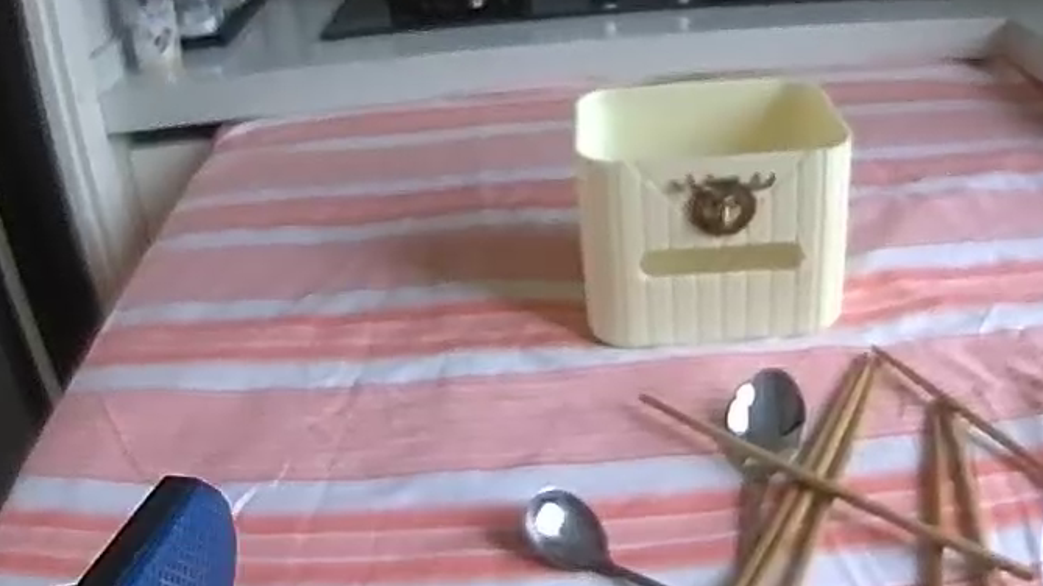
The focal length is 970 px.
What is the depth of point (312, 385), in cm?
55.8
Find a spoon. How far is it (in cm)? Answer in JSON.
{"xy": [563, 533], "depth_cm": 43.4}
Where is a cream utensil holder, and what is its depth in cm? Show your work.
Pixel: (710, 189)
Edges: (580, 218), (847, 205)
Span in the image = √((847 − 580)² + (218 − 205)²) = 267 px
Physical span ≈ 15.6 cm
Depth = focal length × physical span ÷ span in the image = 970 × 15.6 ÷ 267 = 56.7 cm
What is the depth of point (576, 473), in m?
0.488
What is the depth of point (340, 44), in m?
1.033
